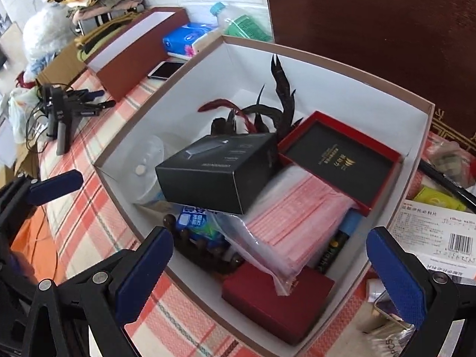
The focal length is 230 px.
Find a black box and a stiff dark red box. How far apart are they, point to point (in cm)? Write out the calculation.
Black box: at (222, 172), depth ≈ 18.4 cm
Stiff dark red box: at (289, 317), depth ≈ 15.1 cm
Gap across the image ≈ 12.5 cm
Depth gap = 18.4 - 15.1 = 3.3 cm
Distance = sqrt(gap across the image^2 + depth gap^2) = sqrt(12.5^2 + 3.3^2) = 12.9 cm
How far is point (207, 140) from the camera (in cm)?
26.3
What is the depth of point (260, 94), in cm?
36.3
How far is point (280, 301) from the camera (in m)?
0.162
